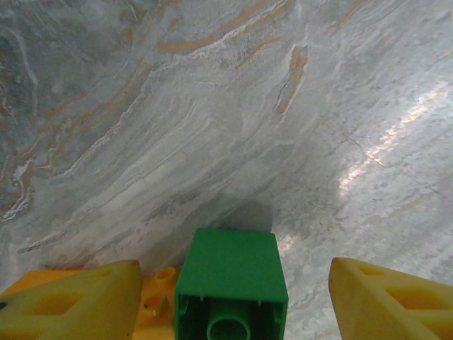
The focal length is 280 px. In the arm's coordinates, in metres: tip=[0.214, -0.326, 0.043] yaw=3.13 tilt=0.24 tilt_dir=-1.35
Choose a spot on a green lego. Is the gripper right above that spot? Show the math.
Green lego: pixel (230, 272)
Going straight down, the gripper lands at: (233, 274)
Gap right in the picture ≈ -0.001 m
Gap up in the picture ≈ 0.004 m
Picture right, in the arm's axes = (cos(yaw), sin(yaw)) = (cos(3.13), sin(3.13)) = (-1.000, 0.012)
Picture up, in the arm's axes = (-sin(yaw), cos(yaw)) = (-0.012, -1.000)
Move = gap right · picture right + gap up · picture up = -0.001 · (-1.000, 0.012) + 0.004 · (-0.012, -1.000) = (0.001, -0.004) m
New position = tip + move = (0.214, -0.326) + (0.001, -0.004) = (0.215, -0.330) m
Length of the move = √(0.001² + (-0.004)²) = 0.004 m
Lined up (within 0.02 m)? 0.004 < 0.02, so yes
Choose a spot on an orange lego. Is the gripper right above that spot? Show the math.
Orange lego: pixel (156, 297)
Going straight down, the gripper lands at: (233, 274)
Gap right in the picture ≈ -0.030 m
Gap up in the picture ≈ -0.015 m
Picture right, in the arm's axes = (cos(yaw), sin(yaw)) = (cos(3.13), sin(3.13)) = (-1.000, 0.012)
Picture up, in the arm's axes = (-sin(yaw), cos(yaw)) = (-0.012, -1.000)
Move = gap right · picture right + gap up · picture up = -0.030 · (-1.000, 0.012) + (-0.015) · (-0.012, -1.000) = (0.030, 0.015) m
New position = tip + move = (0.214, -0.326) + (0.030, 0.015) = (0.244, -0.311) m
Length of the move = √(0.030² + 0.015²) = 0.034 m
Lined up (within 0.02 m)? 0.034 ≥ 0.02, so no
